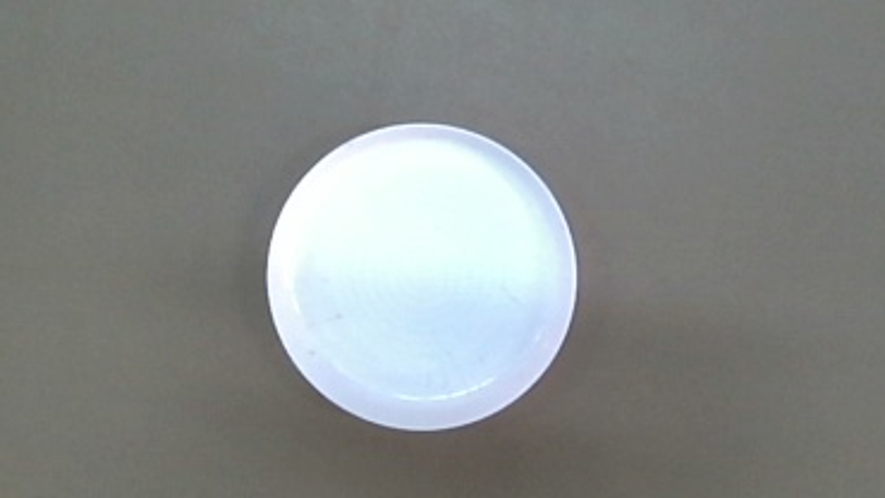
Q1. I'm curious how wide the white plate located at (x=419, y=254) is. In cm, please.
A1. Maybe 18.6 centimeters.

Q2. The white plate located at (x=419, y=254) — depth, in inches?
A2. About 22.4 inches.

